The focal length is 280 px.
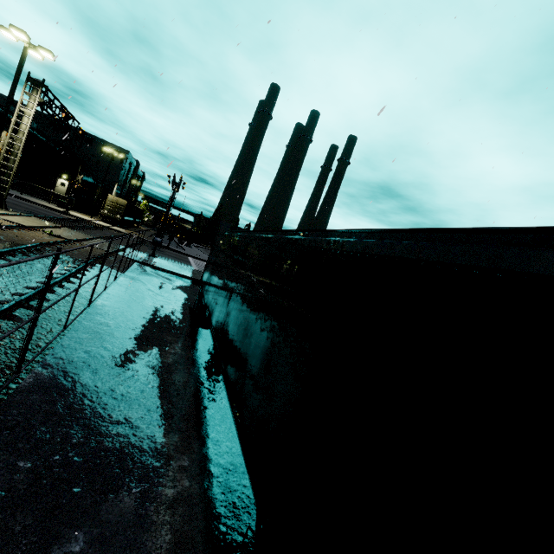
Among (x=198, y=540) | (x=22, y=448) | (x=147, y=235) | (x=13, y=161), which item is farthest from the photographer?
(x=147, y=235)

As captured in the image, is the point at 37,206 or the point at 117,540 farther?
the point at 37,206

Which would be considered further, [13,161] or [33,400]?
[13,161]

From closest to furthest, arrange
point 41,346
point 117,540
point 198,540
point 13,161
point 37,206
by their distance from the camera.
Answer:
point 117,540 < point 198,540 < point 41,346 < point 13,161 < point 37,206

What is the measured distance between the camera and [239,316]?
541 cm

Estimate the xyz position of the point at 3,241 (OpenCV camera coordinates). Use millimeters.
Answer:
(-11477, -1510, 11641)

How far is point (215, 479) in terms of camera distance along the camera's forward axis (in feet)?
14.1

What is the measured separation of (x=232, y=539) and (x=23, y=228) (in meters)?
18.4

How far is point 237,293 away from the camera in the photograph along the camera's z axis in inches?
240

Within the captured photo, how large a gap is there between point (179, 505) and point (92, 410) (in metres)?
2.22

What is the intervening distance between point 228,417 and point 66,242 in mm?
14907

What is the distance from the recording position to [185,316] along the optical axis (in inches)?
472

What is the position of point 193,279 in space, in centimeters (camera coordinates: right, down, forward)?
(-609, 16, 2020)

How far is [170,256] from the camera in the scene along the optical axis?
31031mm

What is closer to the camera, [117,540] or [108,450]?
[117,540]

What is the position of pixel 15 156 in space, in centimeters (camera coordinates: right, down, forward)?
(-1733, -799, 1833)

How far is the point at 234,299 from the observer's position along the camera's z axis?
623 cm

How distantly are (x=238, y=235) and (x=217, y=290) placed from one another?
1.78m

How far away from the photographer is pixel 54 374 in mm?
4879

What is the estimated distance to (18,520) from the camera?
114 inches

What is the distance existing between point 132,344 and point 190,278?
13086 mm

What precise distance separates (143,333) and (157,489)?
540 centimetres

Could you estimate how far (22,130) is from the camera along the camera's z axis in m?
18.0
